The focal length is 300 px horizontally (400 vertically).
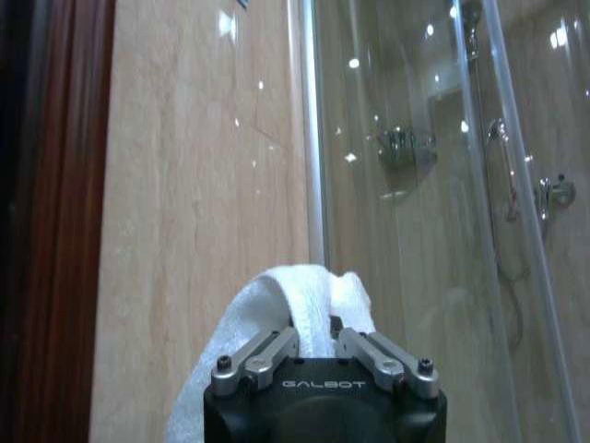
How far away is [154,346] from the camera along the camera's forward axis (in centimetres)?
37.8

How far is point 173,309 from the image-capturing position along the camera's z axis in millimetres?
408

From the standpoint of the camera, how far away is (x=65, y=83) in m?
0.330

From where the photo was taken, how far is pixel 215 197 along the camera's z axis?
1.633 feet

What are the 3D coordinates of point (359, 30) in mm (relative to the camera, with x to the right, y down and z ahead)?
(160, -378, 767)

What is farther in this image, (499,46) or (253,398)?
(499,46)

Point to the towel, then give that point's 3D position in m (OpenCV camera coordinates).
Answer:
[297,305], at (0.000, 0.033, 0.167)

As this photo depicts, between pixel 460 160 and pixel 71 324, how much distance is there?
64.7 cm

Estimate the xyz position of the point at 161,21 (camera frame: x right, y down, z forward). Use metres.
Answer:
(-0.201, -0.228, 0.442)

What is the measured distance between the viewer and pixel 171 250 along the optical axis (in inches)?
16.47

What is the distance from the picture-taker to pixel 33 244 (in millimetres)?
297

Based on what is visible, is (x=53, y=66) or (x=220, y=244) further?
(x=220, y=244)

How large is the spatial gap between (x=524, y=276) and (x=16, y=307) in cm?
71.1

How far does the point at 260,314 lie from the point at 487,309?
0.509 metres

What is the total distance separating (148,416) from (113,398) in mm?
48

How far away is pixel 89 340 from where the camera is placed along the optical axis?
0.308 metres

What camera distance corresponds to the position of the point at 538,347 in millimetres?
497

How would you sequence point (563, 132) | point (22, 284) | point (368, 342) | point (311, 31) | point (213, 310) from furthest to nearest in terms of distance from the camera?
point (563, 132)
point (311, 31)
point (213, 310)
point (22, 284)
point (368, 342)
